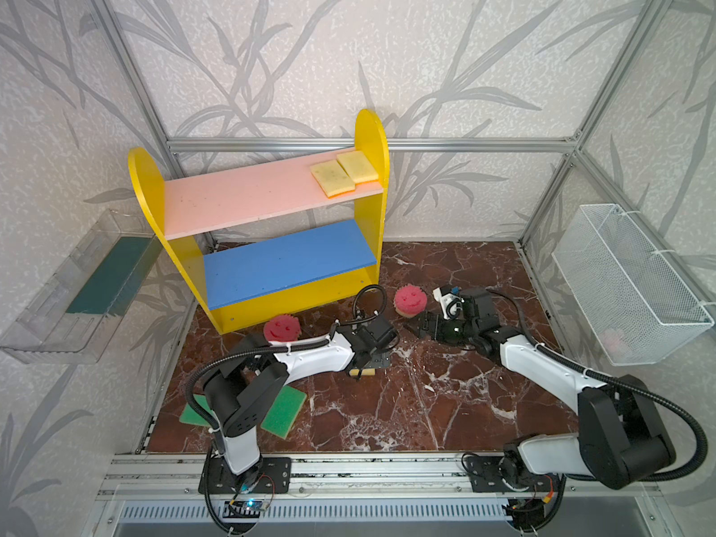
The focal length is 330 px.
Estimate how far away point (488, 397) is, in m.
0.873
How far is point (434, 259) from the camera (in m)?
1.192
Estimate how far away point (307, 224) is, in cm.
123.1
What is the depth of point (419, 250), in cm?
121.8
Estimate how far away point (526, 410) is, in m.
0.853
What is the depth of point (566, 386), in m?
0.498
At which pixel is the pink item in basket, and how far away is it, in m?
(618, 349), 0.733 m
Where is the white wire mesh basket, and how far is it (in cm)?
(627, 308), 80.1 cm
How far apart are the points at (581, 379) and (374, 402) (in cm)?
51.0
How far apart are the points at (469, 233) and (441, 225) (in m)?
0.121
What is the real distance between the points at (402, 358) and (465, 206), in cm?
59.5
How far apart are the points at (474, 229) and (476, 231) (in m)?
0.017
